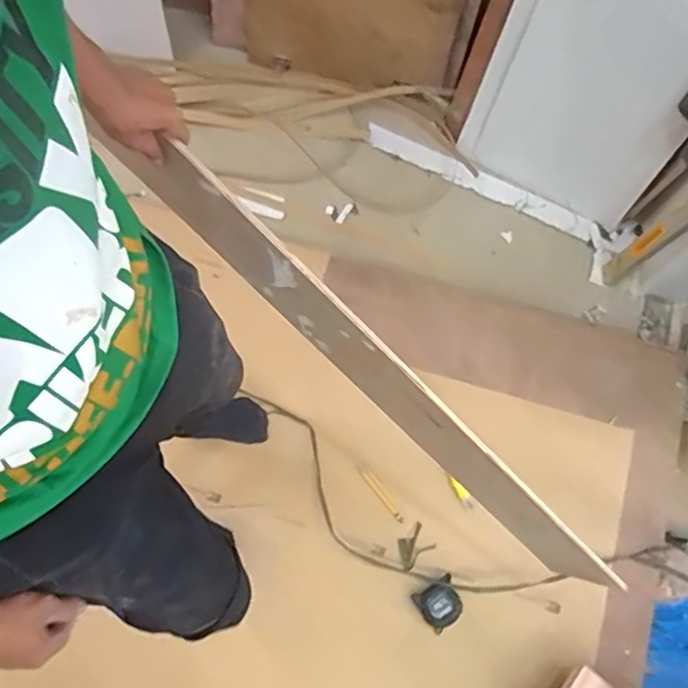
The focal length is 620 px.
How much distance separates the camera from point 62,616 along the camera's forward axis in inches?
23.70

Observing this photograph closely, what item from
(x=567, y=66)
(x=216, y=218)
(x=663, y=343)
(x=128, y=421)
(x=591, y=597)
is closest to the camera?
(x=128, y=421)

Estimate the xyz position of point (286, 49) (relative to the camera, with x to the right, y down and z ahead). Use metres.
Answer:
(-0.154, -0.778, 1.642)

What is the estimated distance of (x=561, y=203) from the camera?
5.310 feet

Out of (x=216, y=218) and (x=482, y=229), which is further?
(x=482, y=229)

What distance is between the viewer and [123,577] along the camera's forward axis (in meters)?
0.60

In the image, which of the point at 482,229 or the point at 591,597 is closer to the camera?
the point at 591,597

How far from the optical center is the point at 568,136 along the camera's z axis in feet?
4.91

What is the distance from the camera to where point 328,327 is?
0.82m

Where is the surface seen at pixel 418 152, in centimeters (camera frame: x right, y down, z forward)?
(19.5, -51.5, 169.1)

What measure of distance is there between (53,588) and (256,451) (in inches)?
31.64

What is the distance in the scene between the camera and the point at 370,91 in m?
1.70

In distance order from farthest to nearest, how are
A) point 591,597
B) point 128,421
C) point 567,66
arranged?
point 567,66
point 591,597
point 128,421

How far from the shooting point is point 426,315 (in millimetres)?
1533

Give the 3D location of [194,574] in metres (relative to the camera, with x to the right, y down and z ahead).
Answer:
(-0.164, 0.253, 0.661)

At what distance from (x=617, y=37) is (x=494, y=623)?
1.19 metres

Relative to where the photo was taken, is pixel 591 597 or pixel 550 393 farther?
pixel 550 393

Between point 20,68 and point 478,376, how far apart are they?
4.251 ft

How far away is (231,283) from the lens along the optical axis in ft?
4.57

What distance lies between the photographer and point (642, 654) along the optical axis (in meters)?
1.28

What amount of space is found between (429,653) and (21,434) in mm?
1101

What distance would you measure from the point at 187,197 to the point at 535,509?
645 millimetres

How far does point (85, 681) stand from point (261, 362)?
0.75 metres
